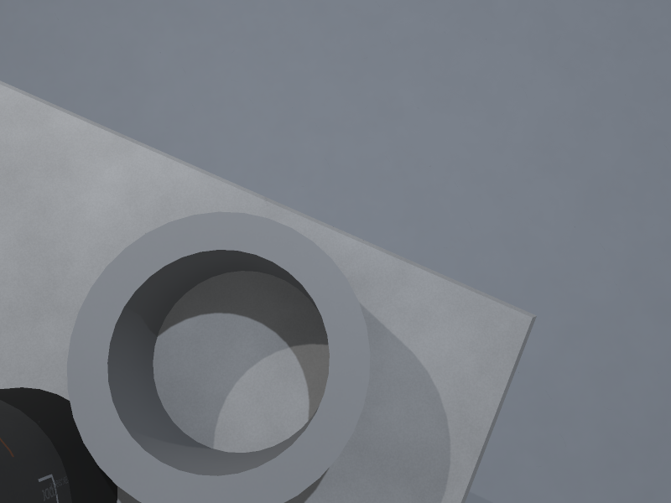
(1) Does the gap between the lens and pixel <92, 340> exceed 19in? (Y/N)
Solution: N
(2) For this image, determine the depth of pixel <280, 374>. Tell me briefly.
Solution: Approximately 9.4in.
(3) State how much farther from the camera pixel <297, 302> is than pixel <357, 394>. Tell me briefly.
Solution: 2.1in behind.
